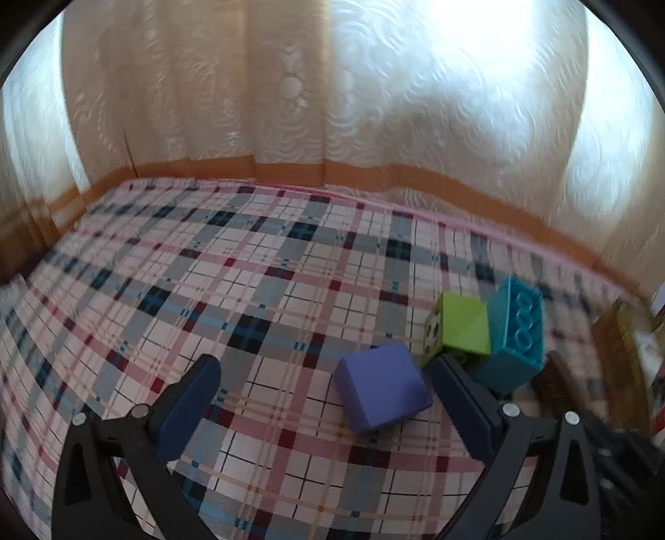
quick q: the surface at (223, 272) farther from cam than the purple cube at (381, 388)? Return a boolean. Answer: True
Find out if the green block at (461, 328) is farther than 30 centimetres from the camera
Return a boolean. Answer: False
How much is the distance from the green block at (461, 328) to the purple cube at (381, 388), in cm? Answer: Straight line: 5.5 centimetres.
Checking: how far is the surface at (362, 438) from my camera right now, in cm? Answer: 11.1 centimetres.
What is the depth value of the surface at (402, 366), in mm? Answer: Its depth is about 120 millimetres.
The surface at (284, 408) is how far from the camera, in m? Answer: 0.120 metres from the camera.
